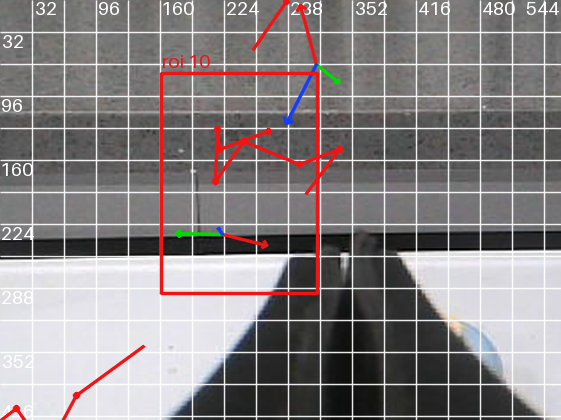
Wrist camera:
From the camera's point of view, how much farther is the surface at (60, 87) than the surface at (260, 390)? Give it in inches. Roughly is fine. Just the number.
19
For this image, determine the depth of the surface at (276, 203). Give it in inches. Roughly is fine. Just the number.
22
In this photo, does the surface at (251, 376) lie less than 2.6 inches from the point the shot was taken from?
No.
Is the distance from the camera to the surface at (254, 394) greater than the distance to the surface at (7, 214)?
No.
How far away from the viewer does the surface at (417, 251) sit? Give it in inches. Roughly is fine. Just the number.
22
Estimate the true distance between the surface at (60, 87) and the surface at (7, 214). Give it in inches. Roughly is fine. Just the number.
3
